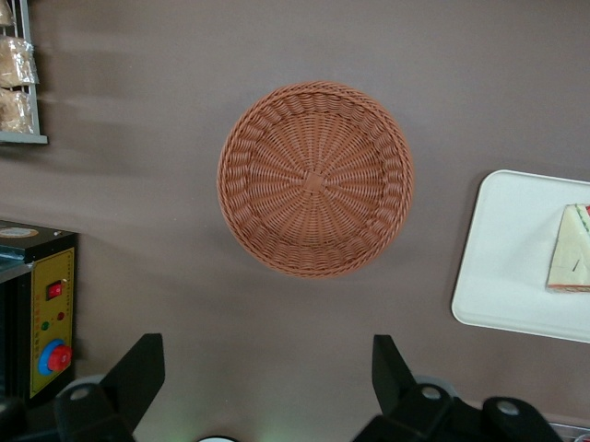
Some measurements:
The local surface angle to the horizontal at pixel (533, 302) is 1 degree.
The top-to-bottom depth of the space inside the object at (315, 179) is 4.4 cm.
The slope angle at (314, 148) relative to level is 3 degrees.
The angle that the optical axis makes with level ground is 80 degrees.
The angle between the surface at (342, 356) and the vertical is 90 degrees.
